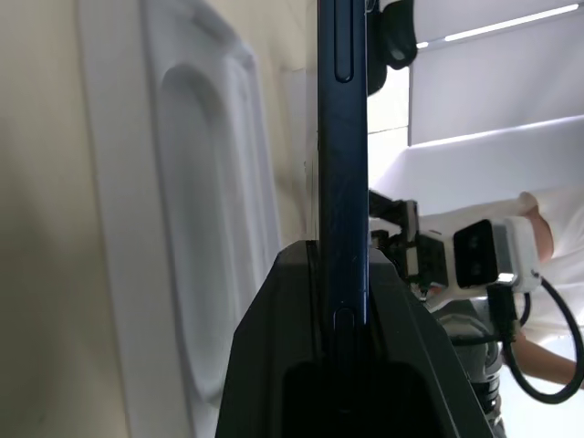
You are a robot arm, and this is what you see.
Can you see whether the spot at (172, 383) or the spot at (232, 288) is farther from the camera?
the spot at (232, 288)
For this photo, is the spot at (236, 65) or the spot at (224, 310) closer to the camera?
the spot at (224, 310)
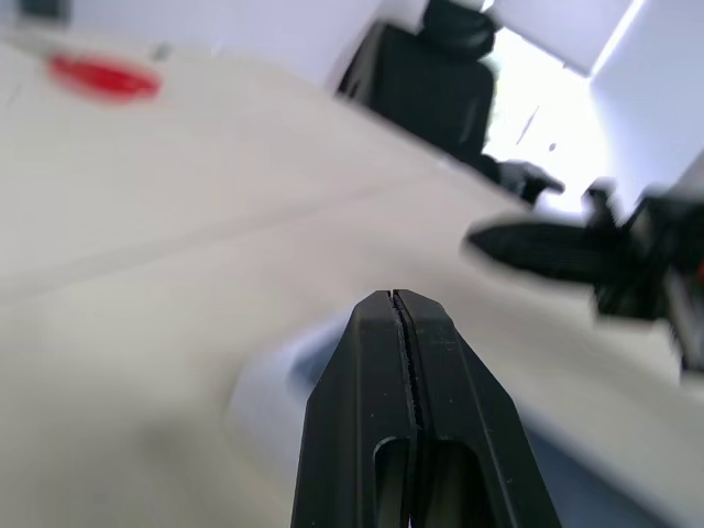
Can you see whether the spot at (479, 383) or the spot at (603, 219) is farther from the camera?
the spot at (603, 219)
For this photo, is the spot at (319, 385) or the spot at (640, 232) closer to the camera?
the spot at (319, 385)
